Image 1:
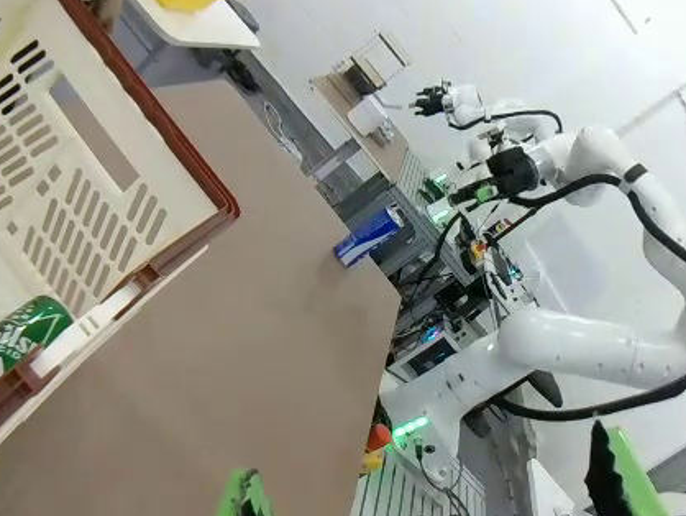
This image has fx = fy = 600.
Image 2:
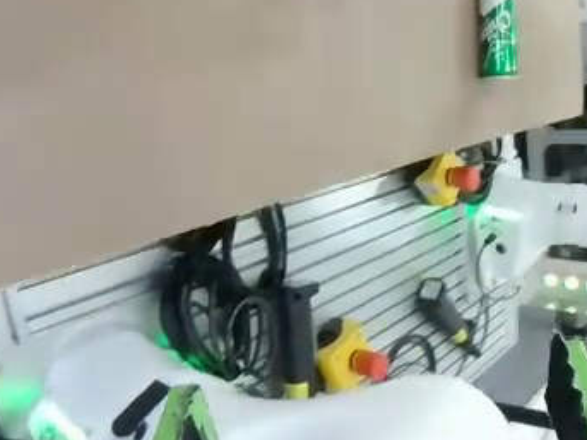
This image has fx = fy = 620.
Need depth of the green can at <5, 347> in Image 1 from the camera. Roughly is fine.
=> 0.4 metres
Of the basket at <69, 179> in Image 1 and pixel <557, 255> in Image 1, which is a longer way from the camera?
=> Pixel <557, 255> in Image 1
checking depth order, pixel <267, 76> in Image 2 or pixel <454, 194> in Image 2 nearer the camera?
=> Pixel <267, 76> in Image 2
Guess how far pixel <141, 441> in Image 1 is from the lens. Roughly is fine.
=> 0.5 metres
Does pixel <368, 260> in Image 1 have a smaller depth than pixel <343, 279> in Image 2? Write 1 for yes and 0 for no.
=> 0
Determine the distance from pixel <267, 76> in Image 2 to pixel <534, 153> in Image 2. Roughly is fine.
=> 2.7 metres
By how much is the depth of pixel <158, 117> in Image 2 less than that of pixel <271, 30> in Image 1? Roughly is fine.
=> 3.9 metres
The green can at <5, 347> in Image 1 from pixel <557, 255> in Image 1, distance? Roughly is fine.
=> 2.8 metres
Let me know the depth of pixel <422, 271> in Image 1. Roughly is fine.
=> 3.0 metres
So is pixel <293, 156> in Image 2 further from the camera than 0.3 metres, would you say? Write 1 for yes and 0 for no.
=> 1
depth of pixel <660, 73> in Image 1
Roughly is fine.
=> 3.8 metres
